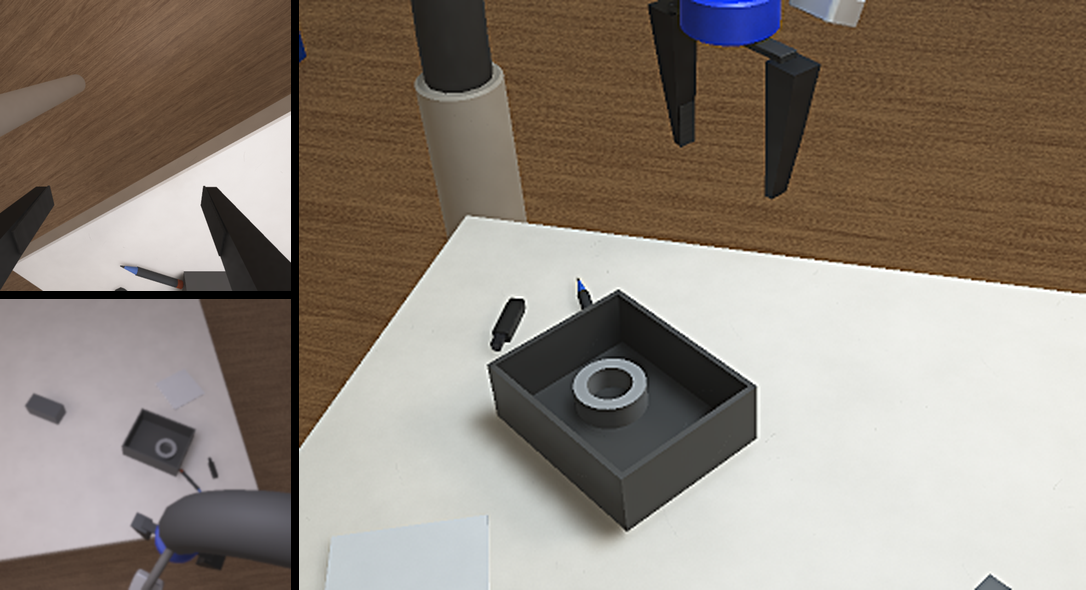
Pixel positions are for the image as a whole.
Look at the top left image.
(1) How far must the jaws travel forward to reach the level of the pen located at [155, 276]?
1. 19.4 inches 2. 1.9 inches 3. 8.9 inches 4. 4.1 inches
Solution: 2. 1.9 inches
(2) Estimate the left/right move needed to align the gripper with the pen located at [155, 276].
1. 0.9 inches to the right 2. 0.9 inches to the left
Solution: 1. 0.9 inches to the right
